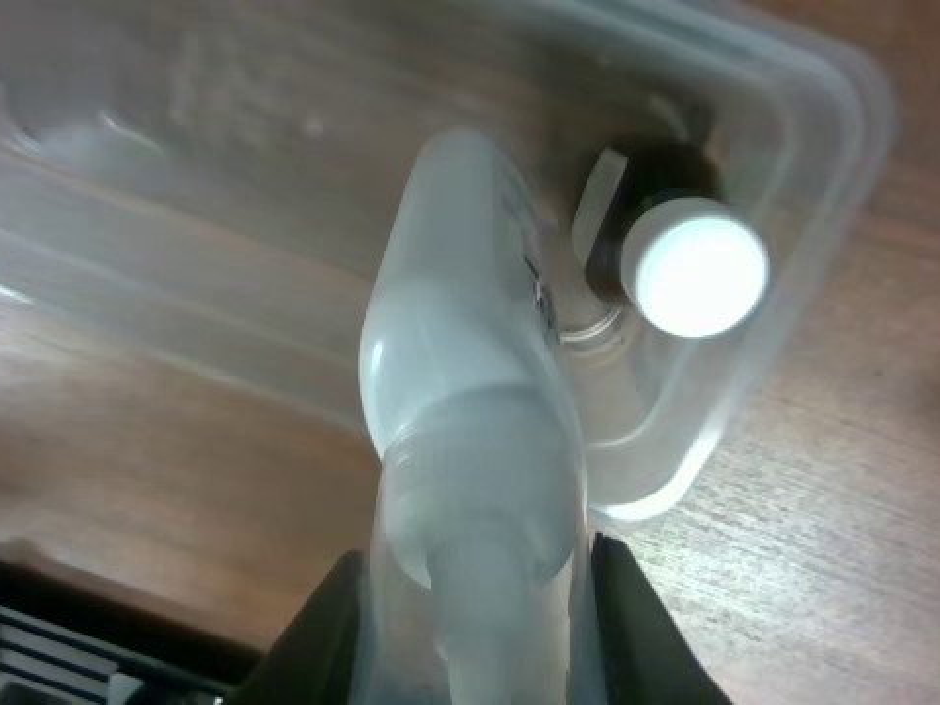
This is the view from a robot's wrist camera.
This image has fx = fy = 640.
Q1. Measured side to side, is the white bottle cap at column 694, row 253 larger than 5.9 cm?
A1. no

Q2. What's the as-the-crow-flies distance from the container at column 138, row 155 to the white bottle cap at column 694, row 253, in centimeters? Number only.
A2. 23.6

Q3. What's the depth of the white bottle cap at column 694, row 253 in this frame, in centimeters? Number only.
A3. 14.0

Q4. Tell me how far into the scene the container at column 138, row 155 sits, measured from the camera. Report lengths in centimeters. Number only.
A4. 27.1

